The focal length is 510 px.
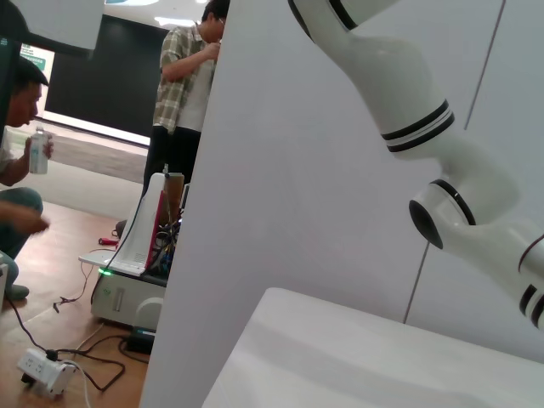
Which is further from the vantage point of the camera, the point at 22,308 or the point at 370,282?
the point at 22,308

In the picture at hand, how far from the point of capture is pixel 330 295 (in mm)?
769

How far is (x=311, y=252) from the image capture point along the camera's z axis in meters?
0.767

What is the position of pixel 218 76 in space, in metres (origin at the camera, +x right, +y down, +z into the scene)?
(-0.087, -0.191, 0.764)

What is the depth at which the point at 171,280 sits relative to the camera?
0.812 m

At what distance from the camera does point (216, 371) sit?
32.10 inches

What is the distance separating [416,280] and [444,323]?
7.5 centimetres

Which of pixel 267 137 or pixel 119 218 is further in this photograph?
pixel 119 218

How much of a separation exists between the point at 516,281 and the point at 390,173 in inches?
13.56

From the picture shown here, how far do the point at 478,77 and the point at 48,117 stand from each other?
4667 mm

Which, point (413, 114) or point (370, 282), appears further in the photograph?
point (370, 282)

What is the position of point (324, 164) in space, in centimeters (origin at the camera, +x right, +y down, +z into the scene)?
(6.8, -6.1, 75.1)

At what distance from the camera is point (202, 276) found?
800 mm

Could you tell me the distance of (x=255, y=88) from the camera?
75.6cm

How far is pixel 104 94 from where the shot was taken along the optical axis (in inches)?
181.38

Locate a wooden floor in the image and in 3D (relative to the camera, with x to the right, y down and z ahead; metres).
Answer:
(60, 280), at (-0.901, 0.311, 2.158)

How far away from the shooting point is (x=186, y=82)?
7.112 ft

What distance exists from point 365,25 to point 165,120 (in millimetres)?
1555
